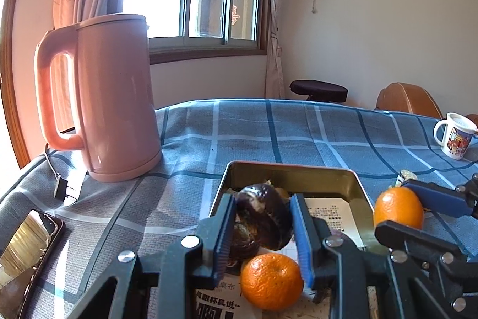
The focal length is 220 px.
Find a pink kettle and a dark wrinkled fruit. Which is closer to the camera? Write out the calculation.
Pink kettle: at (115, 137), depth ≈ 24.4 cm
Dark wrinkled fruit: at (261, 209), depth ≈ 10.9 cm
Comparison: 10.9 < 24.4
Closer to the camera: dark wrinkled fruit
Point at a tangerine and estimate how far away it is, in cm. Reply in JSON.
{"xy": [271, 281], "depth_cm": 12.3}
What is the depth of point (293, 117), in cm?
42.5
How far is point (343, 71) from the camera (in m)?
2.293
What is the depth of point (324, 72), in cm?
239.0
